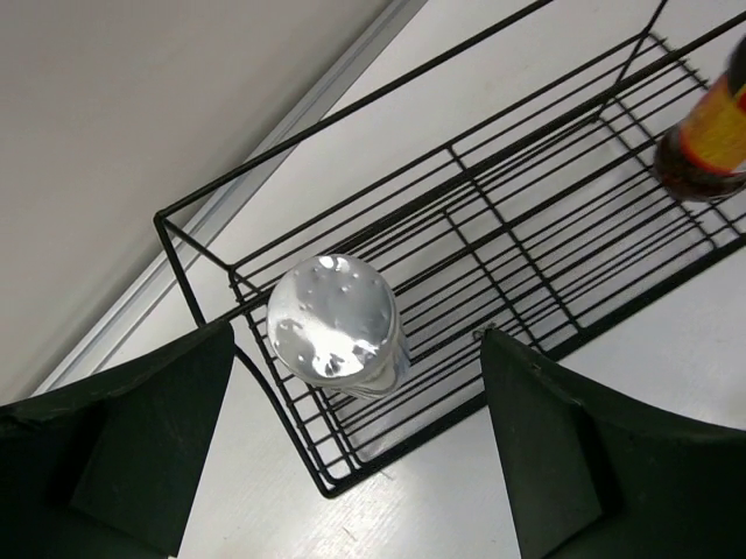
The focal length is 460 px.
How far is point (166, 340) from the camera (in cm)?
51.3
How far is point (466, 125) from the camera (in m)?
0.547
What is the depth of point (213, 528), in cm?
45.2
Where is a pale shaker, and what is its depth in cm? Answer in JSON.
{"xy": [338, 326], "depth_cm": 20.1}
